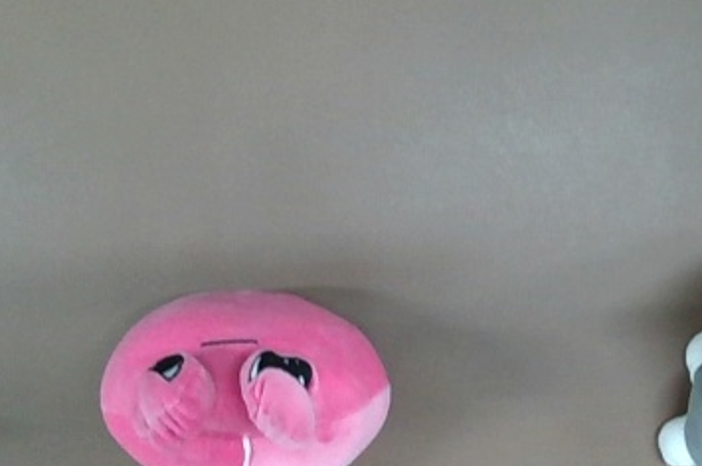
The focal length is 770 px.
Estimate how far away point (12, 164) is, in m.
0.569
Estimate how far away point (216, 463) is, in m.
0.470
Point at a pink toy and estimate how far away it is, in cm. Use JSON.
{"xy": [242, 393], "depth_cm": 44.9}
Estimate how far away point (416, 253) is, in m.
0.589
